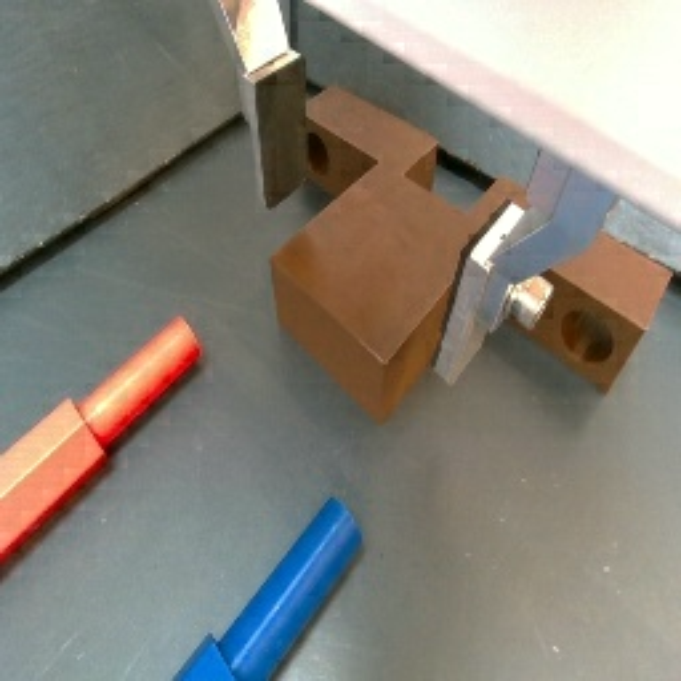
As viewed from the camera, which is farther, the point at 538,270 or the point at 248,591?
the point at 248,591

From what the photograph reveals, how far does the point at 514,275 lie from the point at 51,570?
161mm

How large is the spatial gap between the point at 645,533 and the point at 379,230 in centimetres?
12.4

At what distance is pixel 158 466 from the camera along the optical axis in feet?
0.510

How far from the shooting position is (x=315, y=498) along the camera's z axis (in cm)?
14.8

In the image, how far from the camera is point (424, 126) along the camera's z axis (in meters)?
0.249

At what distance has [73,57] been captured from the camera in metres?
0.218

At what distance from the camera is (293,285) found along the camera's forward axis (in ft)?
0.528

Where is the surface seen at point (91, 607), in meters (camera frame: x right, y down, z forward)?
(-0.077, 0.063, 0.131)

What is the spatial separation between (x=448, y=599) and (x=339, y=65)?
0.829 feet

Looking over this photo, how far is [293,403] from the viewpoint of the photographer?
0.168m

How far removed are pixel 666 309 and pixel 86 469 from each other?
0.246 m

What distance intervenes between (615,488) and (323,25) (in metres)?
0.268

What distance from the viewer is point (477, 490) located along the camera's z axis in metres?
0.148

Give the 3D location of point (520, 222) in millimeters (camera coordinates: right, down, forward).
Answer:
(49, -24, 107)

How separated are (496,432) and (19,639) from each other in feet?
0.551

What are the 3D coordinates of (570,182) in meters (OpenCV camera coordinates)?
(0.053, -0.027, 0.092)

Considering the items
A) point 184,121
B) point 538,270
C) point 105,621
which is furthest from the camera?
point 184,121

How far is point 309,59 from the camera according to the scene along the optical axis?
0.960ft

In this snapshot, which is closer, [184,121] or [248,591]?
[248,591]

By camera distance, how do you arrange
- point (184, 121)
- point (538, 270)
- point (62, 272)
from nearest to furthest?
point (538, 270) → point (62, 272) → point (184, 121)

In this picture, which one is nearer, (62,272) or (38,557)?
(38,557)

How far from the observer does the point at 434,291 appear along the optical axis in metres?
0.155
